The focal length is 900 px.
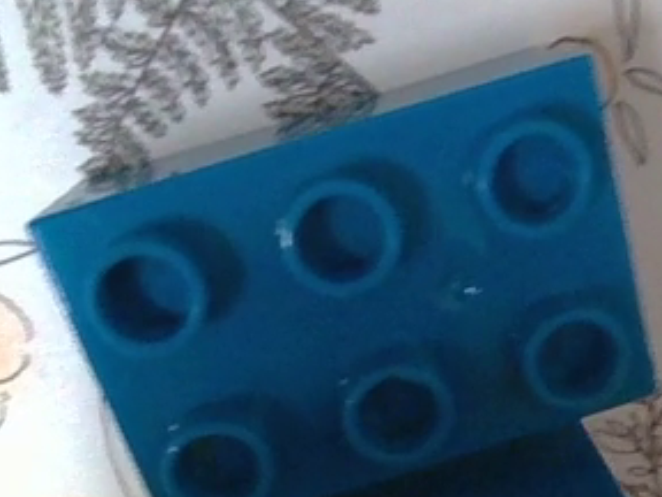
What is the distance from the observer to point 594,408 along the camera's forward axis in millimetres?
79

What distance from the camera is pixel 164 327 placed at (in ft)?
0.245

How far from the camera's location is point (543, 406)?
0.254 ft

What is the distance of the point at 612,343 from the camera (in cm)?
7.5

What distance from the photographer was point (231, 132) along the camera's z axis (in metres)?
0.092

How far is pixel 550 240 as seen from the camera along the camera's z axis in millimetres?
74

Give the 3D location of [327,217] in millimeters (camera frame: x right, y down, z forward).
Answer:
(0, -2, 73)

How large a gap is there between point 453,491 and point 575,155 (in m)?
0.035

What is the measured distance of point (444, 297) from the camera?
0.245 feet

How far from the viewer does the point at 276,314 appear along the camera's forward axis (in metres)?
0.075

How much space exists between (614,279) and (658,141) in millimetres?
25

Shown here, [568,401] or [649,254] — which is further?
[649,254]

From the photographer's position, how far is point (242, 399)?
0.076 metres

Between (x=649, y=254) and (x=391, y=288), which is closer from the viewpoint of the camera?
(x=391, y=288)

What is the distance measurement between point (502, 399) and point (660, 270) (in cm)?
3.1

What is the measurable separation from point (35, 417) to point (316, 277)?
43mm

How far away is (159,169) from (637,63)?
4.9cm

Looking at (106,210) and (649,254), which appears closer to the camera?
(106,210)

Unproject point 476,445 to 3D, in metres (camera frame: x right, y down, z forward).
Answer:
(0.013, 0.017, 0.078)

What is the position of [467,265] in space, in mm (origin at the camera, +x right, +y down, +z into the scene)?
(11, 1, 74)
